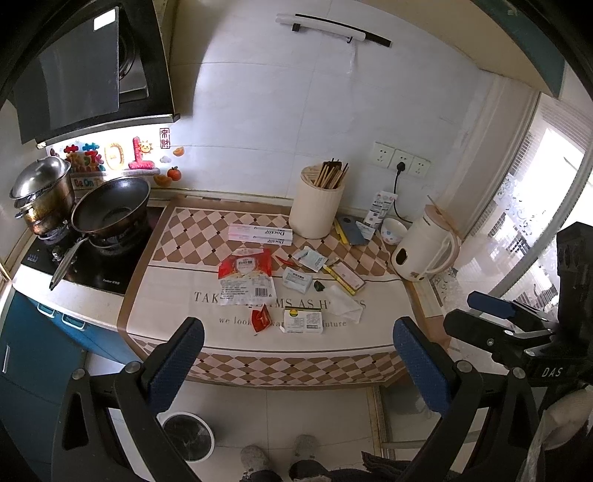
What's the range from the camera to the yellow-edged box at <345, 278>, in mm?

The yellow-edged box at <345, 278> is at a depth of 661 mm.

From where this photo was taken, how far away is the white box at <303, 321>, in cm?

Seen from the camera, the white box at <303, 321> lies at a depth of 54.1 cm.

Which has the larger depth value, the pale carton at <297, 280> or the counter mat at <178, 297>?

Comparing the pale carton at <297, 280> with the counter mat at <178, 297>, the object at greater depth is the pale carton.

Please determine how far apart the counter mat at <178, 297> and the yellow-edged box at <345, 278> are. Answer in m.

The yellow-edged box at <345, 278> lies at a distance from the counter mat at <178, 297> of about 0.472 m.

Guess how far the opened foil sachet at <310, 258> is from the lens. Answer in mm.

The distance between the lens and the opened foil sachet at <310, 258> is 690 mm.

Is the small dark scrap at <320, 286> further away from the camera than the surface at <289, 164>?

nope

